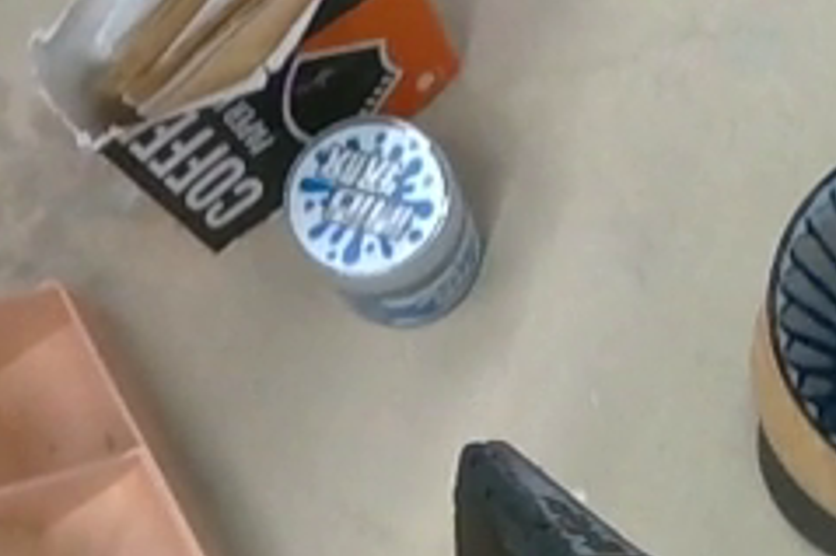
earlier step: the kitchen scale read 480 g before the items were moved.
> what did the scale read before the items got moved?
it read 480 g.
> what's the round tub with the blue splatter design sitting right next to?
the open coffee filter box
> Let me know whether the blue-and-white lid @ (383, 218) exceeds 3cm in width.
yes
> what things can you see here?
a box of coffee filters, a round tub with a blue and white top, a pinkish-orange divided tray, a round tan and black object with dark ridges, and a dark gripper tip
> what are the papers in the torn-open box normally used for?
they're used to filter the grounds out when brewing coffee.
